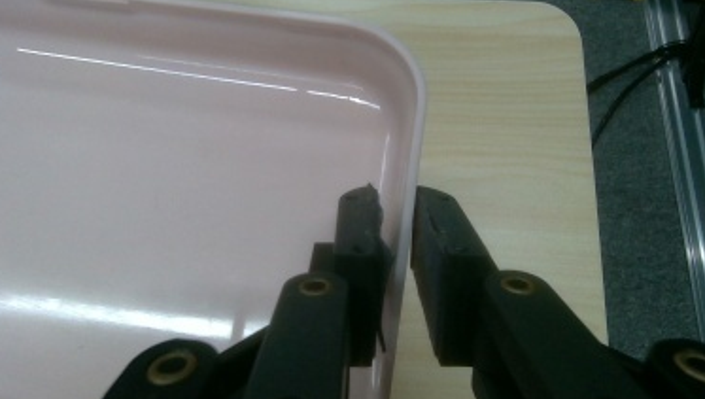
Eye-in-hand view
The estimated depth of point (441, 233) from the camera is 83 mm.
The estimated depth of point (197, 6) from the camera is 142 mm.
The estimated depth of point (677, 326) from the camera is 762 mm.
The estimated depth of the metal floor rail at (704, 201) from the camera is 808 mm.
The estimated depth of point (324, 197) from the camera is 163 mm.
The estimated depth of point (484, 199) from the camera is 208 mm.
